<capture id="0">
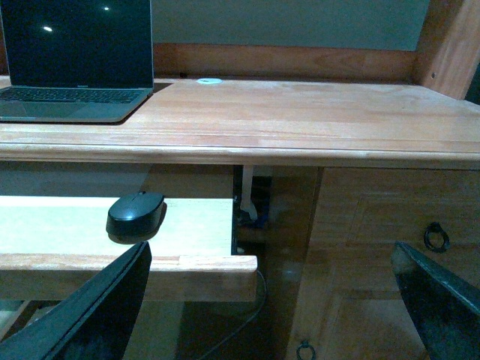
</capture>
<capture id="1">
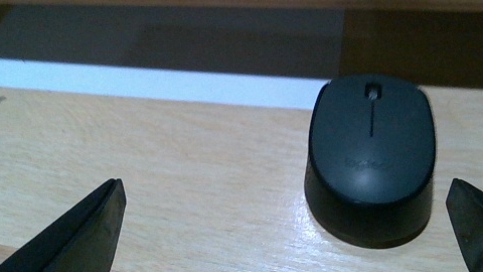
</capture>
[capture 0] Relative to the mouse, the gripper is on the right.
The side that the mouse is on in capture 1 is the right.
